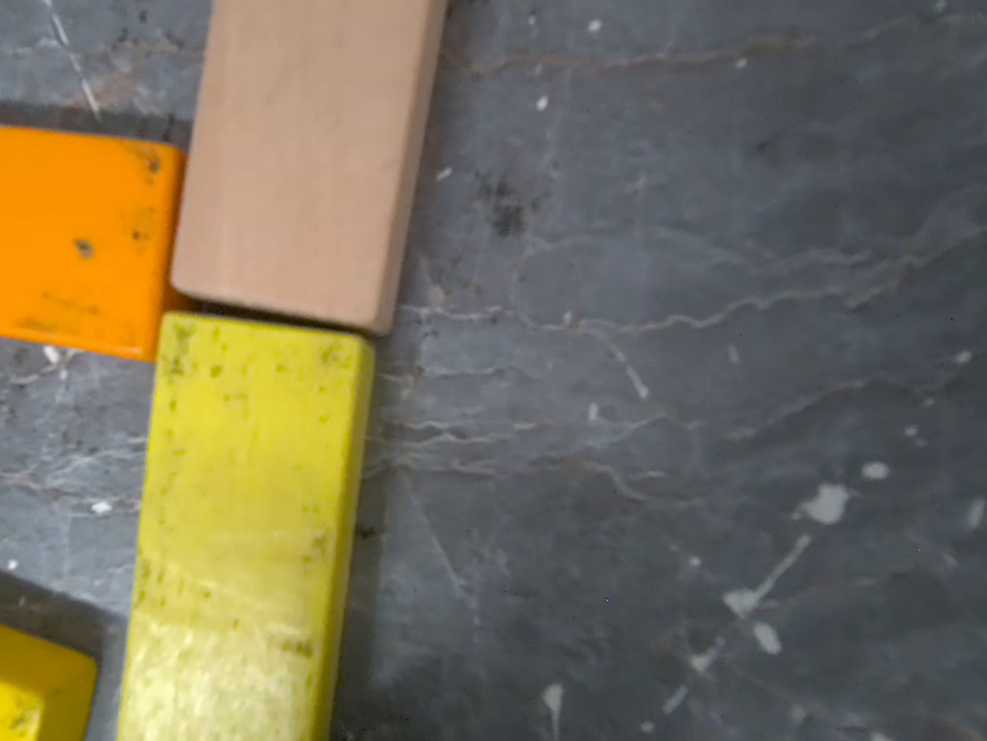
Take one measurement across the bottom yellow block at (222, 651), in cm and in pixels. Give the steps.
Physical size: about 2.9 cm
Edges: (128, 640), (335, 665)
Size in pixels = sqrt((335 - 128)^2 + (665 - 640)^2) = 209 px
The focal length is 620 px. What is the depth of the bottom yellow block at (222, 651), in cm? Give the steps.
Depth = focal length * physical size / size in pixels = 620 * 2.9 / 209 = 8.6 cm
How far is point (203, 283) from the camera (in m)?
0.085
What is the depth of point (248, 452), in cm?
8.4
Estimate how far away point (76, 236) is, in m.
0.088
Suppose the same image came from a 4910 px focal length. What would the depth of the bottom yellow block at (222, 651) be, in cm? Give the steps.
Depth = focal length * physical size / size in pixels = 4910 * 2.9 / 209 = 68.1 cm
